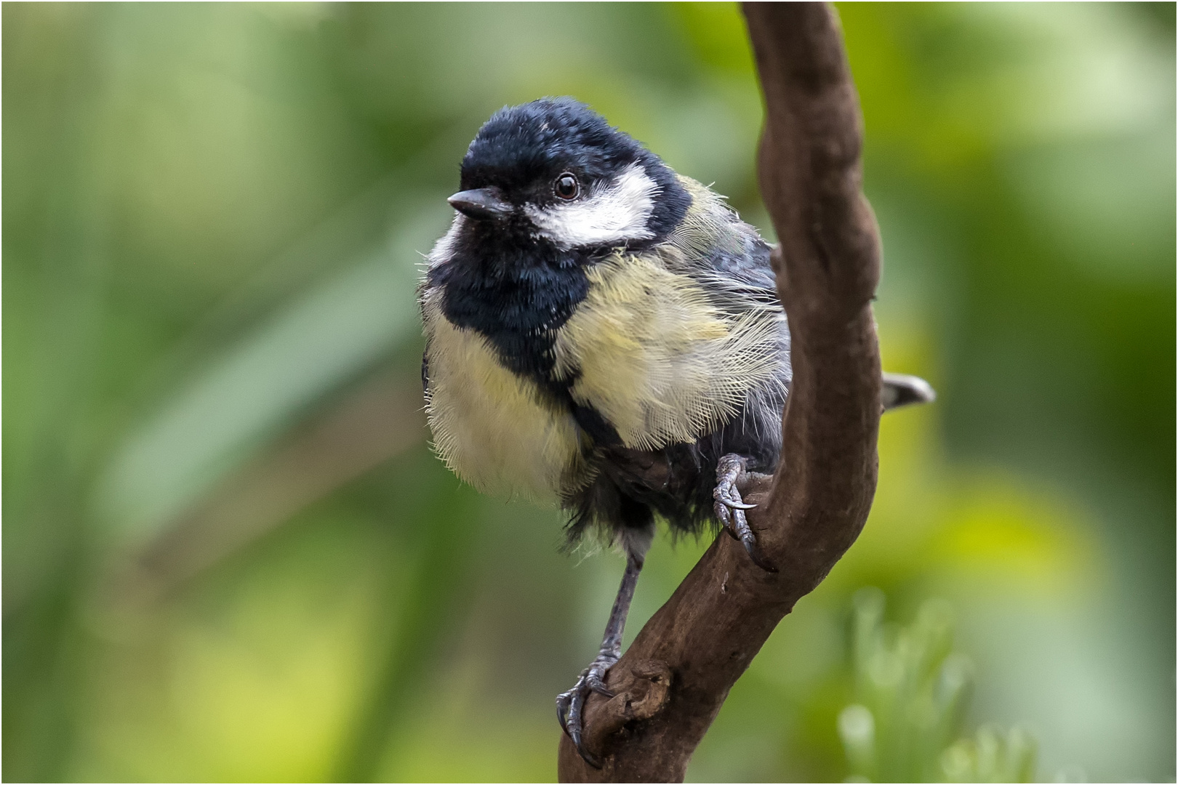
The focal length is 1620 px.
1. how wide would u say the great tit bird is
4.8cm
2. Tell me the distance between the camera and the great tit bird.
20.6cm
